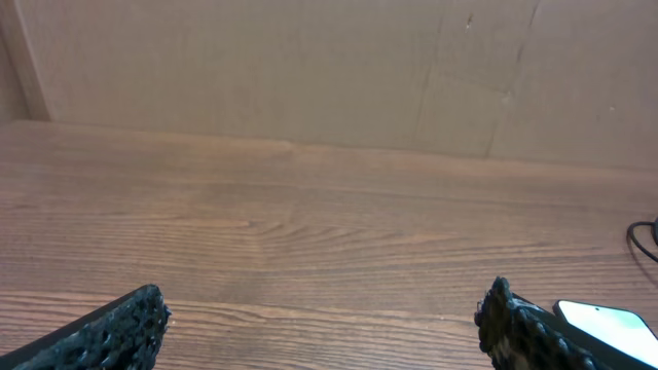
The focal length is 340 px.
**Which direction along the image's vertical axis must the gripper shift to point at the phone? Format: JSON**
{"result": "down"}

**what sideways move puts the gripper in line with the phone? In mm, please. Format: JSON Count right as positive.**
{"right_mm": 260}

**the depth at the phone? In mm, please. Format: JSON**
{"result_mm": 301}

